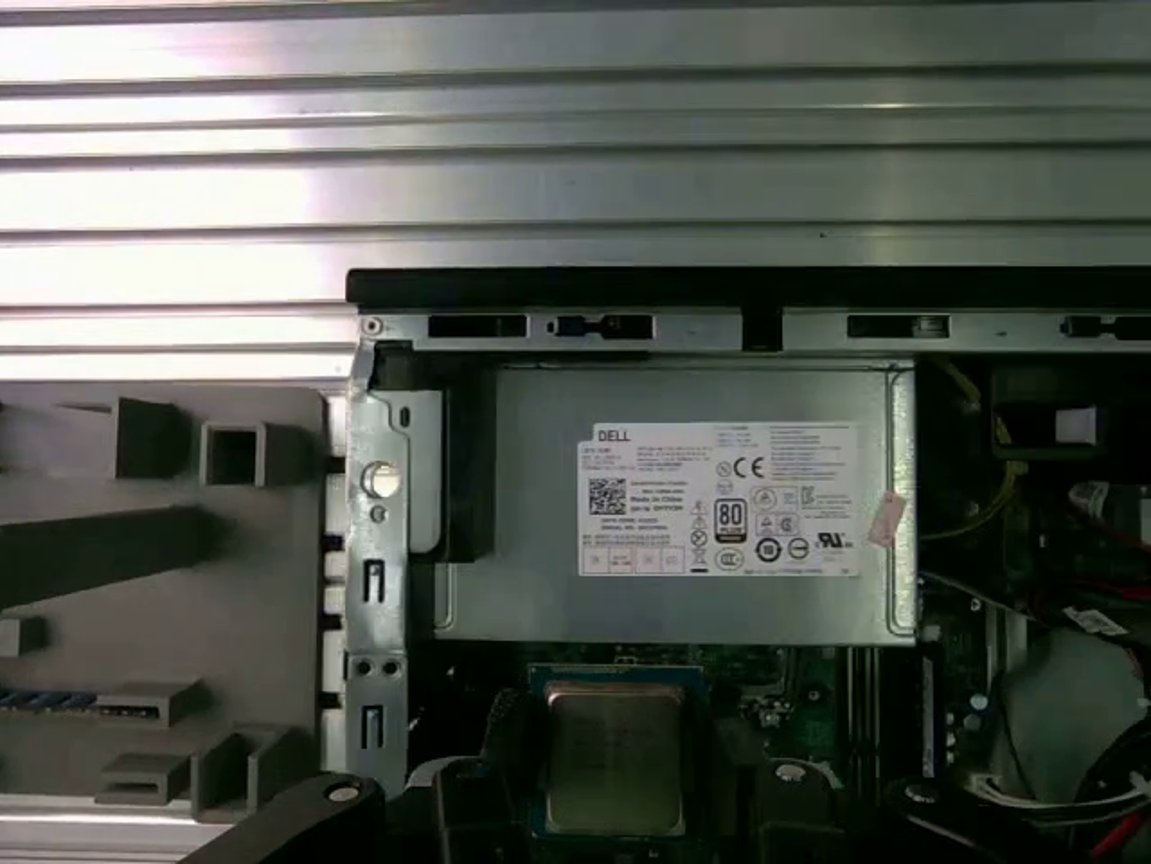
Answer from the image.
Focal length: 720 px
Input: Depth estimate for the grey moulded holder block at pixel x=241, y=454, please. Use millimetres. Return JSON.
Output: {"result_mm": 342}
Input: What would you say the width of the grey moulded holder block at pixel x=241, y=454 is (millimetres)? Return JSON.
Output: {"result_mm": 28}
Input: Please estimate the real-world length of the grey moulded holder block at pixel x=241, y=454, taking its longest visible dimension. Use millimetres. Return JSON.
Output: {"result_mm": 55}
